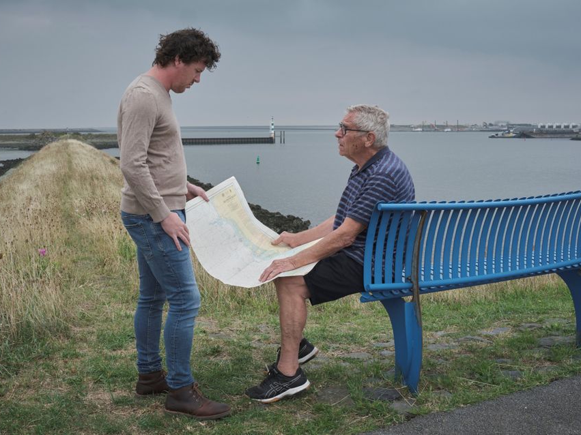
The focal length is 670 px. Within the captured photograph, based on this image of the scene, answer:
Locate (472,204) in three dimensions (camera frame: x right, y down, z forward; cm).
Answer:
(107, -8, 396)

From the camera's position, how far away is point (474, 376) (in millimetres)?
4226

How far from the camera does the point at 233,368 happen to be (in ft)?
14.9

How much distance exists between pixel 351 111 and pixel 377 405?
1.72 m

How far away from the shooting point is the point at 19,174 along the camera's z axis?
113 feet

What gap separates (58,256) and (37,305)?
12.5ft

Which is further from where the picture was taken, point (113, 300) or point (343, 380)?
point (113, 300)

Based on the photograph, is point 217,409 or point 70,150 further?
point 70,150

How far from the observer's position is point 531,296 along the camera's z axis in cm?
747

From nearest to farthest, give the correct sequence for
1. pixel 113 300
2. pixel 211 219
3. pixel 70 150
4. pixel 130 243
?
1. pixel 211 219
2. pixel 113 300
3. pixel 130 243
4. pixel 70 150

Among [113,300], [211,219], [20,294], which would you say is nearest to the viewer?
[211,219]

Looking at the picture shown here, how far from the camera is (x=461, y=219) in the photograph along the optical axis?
4.07 metres

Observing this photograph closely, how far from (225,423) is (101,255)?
19.6 feet

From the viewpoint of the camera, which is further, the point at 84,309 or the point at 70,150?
the point at 70,150

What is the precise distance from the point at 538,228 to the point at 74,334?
11.6 feet

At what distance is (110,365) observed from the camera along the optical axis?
4551 millimetres

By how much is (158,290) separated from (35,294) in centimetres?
192

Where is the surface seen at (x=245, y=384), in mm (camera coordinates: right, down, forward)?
(-286, 1060, 4259)

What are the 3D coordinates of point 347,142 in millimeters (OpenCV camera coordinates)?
(346, -452, 4058)

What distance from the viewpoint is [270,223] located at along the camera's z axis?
26.1 metres

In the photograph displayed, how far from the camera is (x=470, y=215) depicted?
4.09 m

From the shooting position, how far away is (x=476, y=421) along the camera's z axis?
3.58 meters

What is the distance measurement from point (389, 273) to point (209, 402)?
1.26 m
